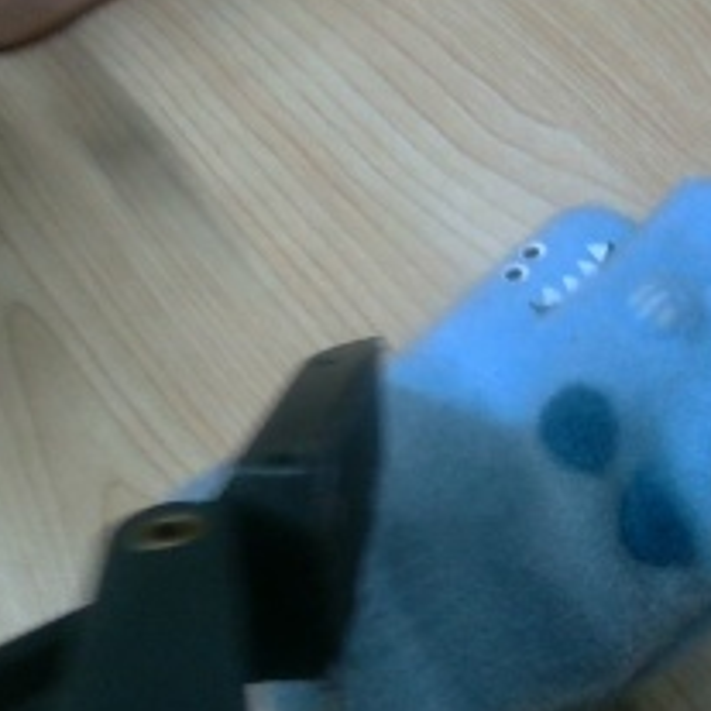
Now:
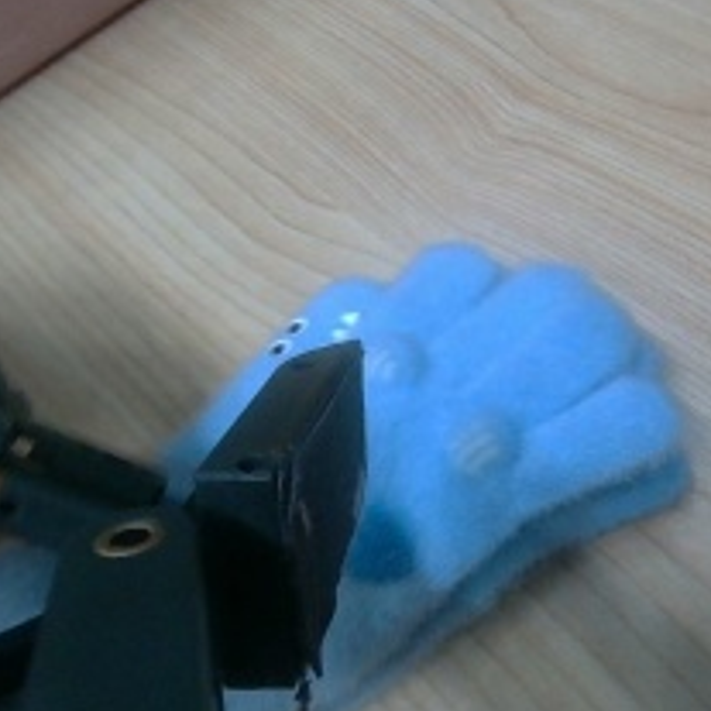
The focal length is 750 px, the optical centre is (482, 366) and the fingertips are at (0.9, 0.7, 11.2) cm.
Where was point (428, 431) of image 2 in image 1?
[703, 395]
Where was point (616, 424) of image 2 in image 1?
out of view
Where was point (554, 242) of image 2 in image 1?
out of view
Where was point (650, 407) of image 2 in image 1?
out of view
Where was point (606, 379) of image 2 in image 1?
out of view
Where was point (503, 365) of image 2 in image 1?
out of view
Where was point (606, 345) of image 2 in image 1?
out of view
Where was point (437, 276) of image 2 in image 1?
[703, 217]
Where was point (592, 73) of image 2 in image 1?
out of view
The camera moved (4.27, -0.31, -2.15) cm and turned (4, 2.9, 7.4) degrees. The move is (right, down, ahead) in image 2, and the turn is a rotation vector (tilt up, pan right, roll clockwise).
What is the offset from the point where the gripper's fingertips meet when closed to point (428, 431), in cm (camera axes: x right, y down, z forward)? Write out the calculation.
In image 1: (703, 395)
Lens distortion: small
Without the rotation = (703, 395) rotated by (-4, -2.9, -7.4) degrees = (668, 421)
Parallax in x = 668 − 428 = 240 px
Pixels from centre = 668 − 482 = 186 px
Depth = (focal length × move right − pixels from centre × move ahead) ÷ parallax = (750 × 4.27 − 186 × (-2.15)) ÷ 240 = (3202.5 − (-399.9)) ÷ 240 = 3602.4 ÷ 240 = 15.0 cm
Right of the camera = (x − centre x) × depth ÷ focal length = (428 − 482) × 15.0 ÷ 750 = -1.1 cm
Down from the camera = (y − centre y) × depth ÷ focal length = (431 − 366) × 15.0 ÷ 750 = 1.3 cm
Offset = (right, down, depth) − fingertips = (-1.1, 1.3, 15.0) − (0.9, 0.7, 11.2) = (-2.0, 0.6, 3.8) cm
If I closed now, would that point be between the fingertips? no
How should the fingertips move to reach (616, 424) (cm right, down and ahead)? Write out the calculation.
In image 1: out of view, so can't triangulate
Depth by eye ≈ 14.3 cm
Right of the camera = (x − centre x) × depth ÷ focal length = (616 − 482) × 14.3 ÷ 750 = 2.6 cm
Down from the camera = (y − centre y) × depth ÷ focal length = (424 − 366) × 14.3 ÷ 750 = 1.1 cm
Offset = (right, down, depth) − fingertips = (2.6, 1.1, 14.3) − (0.9, 0.7, 11.2) = (1.7, 0.4, 3.1) cm
If I closed now, would that point be between the fingertips? no
